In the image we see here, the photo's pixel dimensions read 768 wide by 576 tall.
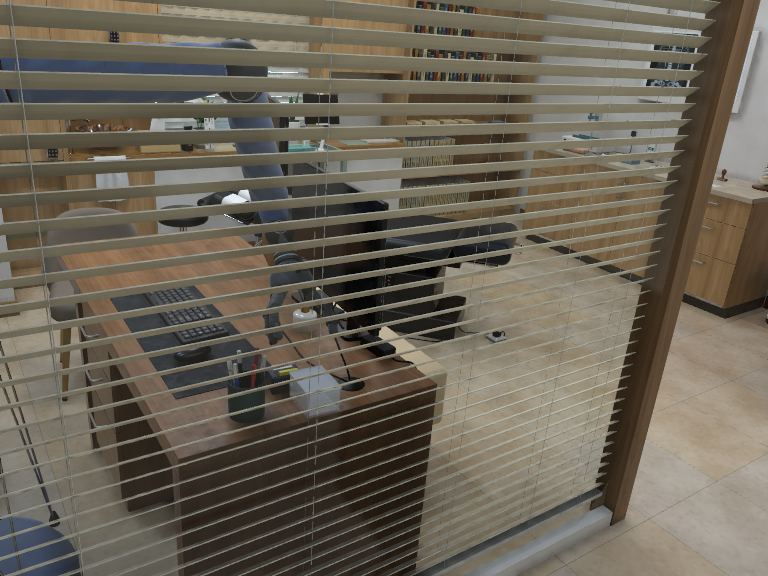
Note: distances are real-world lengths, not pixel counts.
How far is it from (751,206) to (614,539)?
2.555 metres

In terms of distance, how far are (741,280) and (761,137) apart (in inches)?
38.61

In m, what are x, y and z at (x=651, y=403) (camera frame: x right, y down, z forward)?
(0.893, 0.385, 2.183)

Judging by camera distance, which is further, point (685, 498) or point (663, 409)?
point (663, 409)

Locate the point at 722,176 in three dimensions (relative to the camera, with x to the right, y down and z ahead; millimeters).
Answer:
(2259, -744, 4365)

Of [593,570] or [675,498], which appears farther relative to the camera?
[675,498]

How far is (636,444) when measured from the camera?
2226 mm

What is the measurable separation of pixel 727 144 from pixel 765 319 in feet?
4.030

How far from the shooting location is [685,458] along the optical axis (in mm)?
2757

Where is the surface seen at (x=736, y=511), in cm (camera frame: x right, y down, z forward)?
(132.7, 84.1, 246.2)

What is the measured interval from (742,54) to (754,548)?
1656 millimetres

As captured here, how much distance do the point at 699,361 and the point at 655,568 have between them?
1771 millimetres

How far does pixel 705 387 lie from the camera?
10.994 ft

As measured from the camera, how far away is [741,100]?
4357 mm

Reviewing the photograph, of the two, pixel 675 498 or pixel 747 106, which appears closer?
pixel 675 498

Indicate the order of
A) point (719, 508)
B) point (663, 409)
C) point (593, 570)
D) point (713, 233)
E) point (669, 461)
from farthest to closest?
point (713, 233) → point (663, 409) → point (669, 461) → point (719, 508) → point (593, 570)

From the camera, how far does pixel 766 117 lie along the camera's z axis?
4275 mm

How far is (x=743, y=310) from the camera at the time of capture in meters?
4.338

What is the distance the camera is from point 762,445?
113.81 inches

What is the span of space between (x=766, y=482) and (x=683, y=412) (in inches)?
20.34

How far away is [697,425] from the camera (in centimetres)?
300.6

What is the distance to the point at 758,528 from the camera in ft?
7.816

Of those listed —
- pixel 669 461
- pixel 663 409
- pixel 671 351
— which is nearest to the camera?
pixel 669 461
